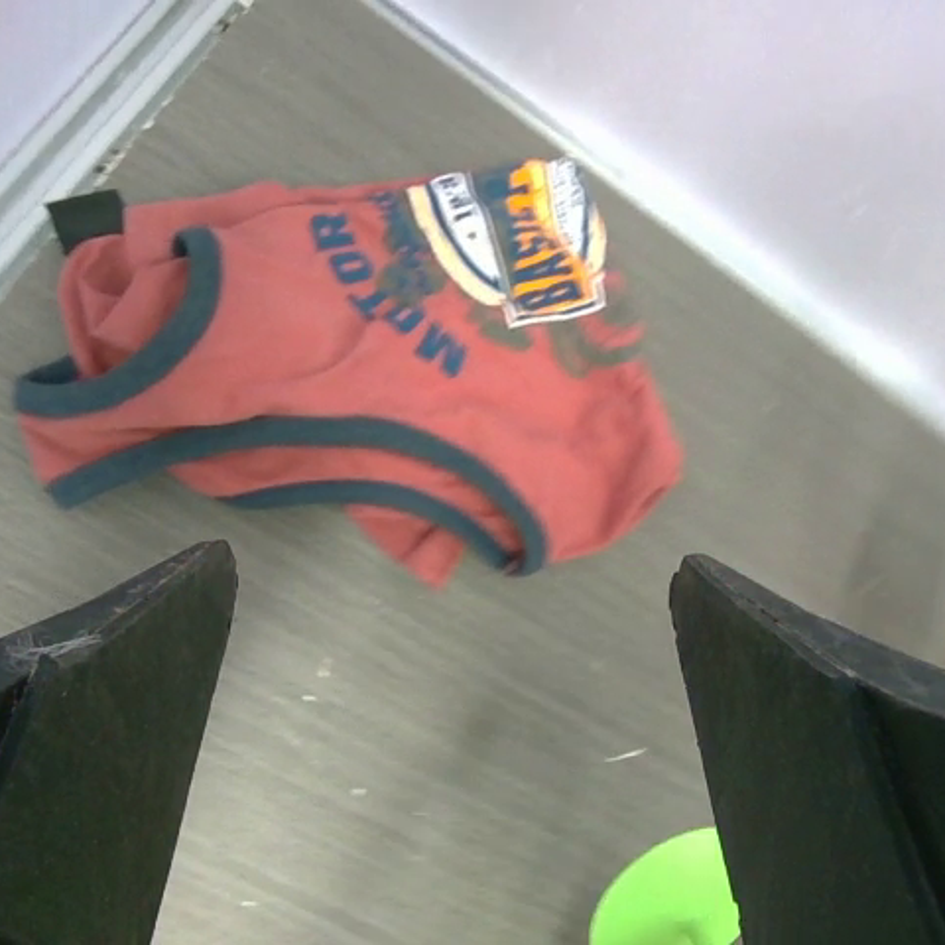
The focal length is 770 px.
Gripper needs to go left or right to reach the green bowl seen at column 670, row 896? Tell me briefly.
=> Right, as far as I can tell.
